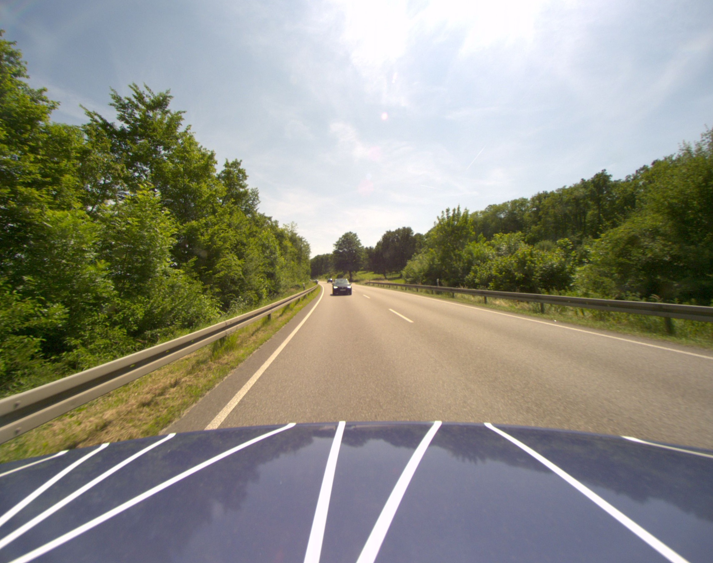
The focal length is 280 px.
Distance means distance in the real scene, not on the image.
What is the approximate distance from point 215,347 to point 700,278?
15960 millimetres

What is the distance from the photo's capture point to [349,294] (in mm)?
28390

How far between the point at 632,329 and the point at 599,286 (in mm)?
6477

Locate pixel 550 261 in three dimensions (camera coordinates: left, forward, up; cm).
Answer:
(-1127, 1713, 118)

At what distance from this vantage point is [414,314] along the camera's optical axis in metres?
12.5

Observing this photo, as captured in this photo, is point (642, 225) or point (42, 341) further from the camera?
point (642, 225)

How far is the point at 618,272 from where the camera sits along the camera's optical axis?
40.3 ft

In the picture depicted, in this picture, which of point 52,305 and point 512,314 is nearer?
point 52,305

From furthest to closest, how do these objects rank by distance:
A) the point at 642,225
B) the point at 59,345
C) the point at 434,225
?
the point at 434,225
the point at 642,225
the point at 59,345

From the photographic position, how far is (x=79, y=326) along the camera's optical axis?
5.65 meters

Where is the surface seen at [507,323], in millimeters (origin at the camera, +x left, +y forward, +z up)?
(-5098, 9926, -1409)

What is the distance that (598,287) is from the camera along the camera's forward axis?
12723 mm

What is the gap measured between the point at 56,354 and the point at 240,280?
32.9 ft

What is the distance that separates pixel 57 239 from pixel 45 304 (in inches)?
54.0

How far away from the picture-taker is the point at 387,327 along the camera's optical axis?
9467 mm

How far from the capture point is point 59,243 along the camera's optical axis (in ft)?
17.6

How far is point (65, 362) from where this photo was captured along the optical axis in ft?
17.5

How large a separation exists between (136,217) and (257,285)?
370 inches

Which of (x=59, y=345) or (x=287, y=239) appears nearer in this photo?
(x=59, y=345)

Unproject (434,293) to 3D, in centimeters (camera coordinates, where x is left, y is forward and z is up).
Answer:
(-609, 2267, -91)

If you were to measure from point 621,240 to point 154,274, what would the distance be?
678 inches

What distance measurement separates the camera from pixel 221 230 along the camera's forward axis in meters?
14.3

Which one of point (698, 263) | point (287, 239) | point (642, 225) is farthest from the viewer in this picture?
point (287, 239)
